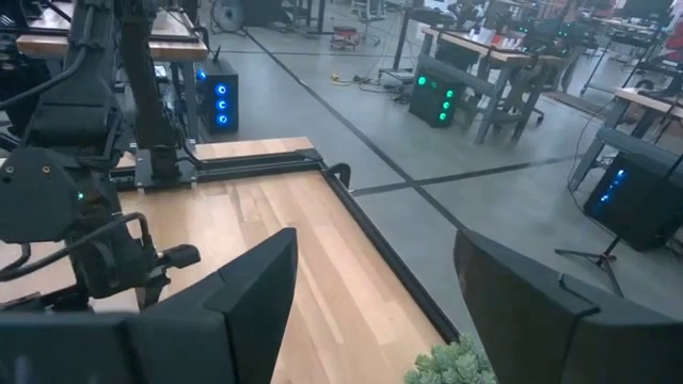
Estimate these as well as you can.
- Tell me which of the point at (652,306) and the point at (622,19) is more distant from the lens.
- My answer is the point at (622,19).
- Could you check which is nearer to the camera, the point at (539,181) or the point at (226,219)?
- It's the point at (226,219).
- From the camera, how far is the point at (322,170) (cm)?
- About 91.5 cm from the camera.
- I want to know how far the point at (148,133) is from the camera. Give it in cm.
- 68.1 cm.
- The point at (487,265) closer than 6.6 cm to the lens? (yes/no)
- no
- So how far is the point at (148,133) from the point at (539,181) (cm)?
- About 321.5 cm, straight-line.
